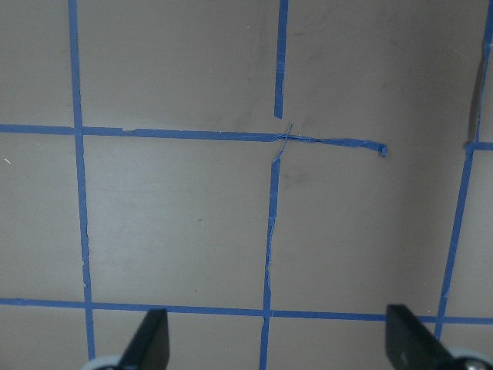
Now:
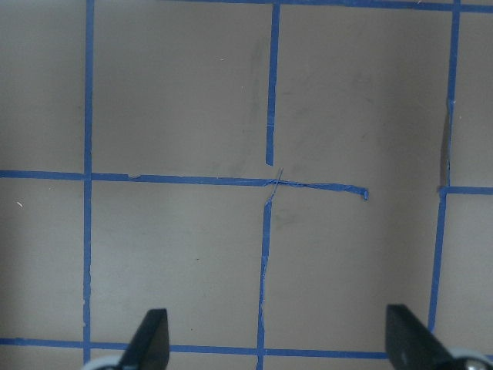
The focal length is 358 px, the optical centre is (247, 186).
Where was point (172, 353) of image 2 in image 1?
[176, 314]
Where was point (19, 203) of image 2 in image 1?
[7, 160]
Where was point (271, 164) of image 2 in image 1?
[280, 117]
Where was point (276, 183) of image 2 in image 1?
[285, 138]
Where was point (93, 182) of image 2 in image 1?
[85, 137]
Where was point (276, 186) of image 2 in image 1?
[286, 142]
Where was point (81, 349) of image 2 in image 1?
[83, 309]
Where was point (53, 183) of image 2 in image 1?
[42, 138]
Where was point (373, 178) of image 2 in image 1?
[393, 132]
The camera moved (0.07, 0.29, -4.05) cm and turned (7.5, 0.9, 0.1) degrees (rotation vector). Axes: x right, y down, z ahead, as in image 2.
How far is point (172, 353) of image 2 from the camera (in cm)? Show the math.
In image 1: (176, 314)
Lens distortion: small
Without the rotation = (176, 314) rotated by (-7.5, -0.9, -0.1) degrees = (166, 370)
Parallax in y = 370 - 353 = 17 px
Pixels from centre = 370 - 186 = 184 px
Depth = (focal length * move down - pixels from centre * move ahead) / parallax = (358 * 0.29 - 184 * (-4.05)) / 17 = (103.82 - (-745.2)) / 17 = 849.02 / 17 = 49.9 cm
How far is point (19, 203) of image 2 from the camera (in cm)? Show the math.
In image 1: (7, 160)
Lens distortion: small
Without the rotation = (7, 160) rotated by (-7.5, -0.9, -0.1) degrees = (-1, 207)
Parallax in x = -1 - 19 = -20 px
Pixels from centre = -1 - 247 = -248 px
Depth = (focal length * move right - pixels from centre * move ahead) / parallax = (358 * 0.07 - (-248) * (-4.05)) / (-20) = (25.06 - 1004.4) / (-20) = -979.34 / (-20) = 49.0 cm
